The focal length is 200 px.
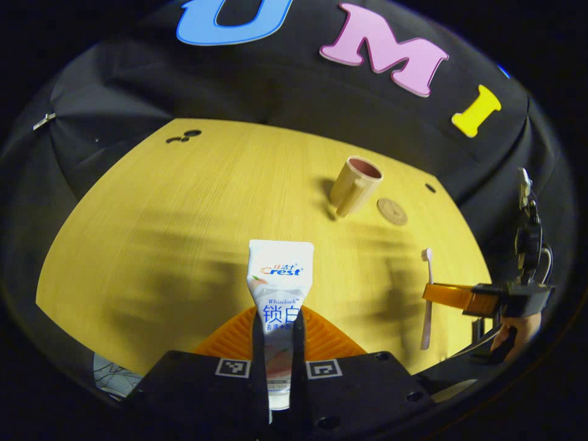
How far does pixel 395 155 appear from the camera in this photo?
643 mm

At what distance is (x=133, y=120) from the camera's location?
16.22 inches

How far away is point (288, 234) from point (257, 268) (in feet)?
0.637

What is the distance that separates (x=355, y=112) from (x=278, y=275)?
0.595 metres

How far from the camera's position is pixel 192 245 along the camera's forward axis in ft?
0.875

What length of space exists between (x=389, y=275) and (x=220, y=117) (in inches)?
26.80

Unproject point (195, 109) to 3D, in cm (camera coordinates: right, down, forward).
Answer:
(-31.3, -41.6, 48.5)

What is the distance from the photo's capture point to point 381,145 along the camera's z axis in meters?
0.608

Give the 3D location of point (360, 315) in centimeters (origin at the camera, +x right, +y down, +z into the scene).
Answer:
(10.4, 16.3, 25.5)

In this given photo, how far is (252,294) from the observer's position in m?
0.124

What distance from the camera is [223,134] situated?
0.489 m

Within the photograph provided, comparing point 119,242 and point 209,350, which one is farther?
point 119,242

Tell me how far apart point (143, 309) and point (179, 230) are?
0.504 ft

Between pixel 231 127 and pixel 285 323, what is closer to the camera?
pixel 285 323

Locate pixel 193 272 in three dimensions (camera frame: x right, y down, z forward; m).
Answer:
(-0.140, 0.083, 0.240)

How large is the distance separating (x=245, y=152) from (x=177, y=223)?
0.267 m

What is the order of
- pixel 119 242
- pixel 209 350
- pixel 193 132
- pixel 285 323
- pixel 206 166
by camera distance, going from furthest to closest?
pixel 193 132
pixel 206 166
pixel 119 242
pixel 285 323
pixel 209 350

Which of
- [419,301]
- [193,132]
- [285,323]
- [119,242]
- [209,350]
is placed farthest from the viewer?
[193,132]

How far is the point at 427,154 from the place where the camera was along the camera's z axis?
597 millimetres

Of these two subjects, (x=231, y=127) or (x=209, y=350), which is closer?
(x=209, y=350)

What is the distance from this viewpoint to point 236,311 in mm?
221

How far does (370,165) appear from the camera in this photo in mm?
367

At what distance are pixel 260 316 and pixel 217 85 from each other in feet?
2.069
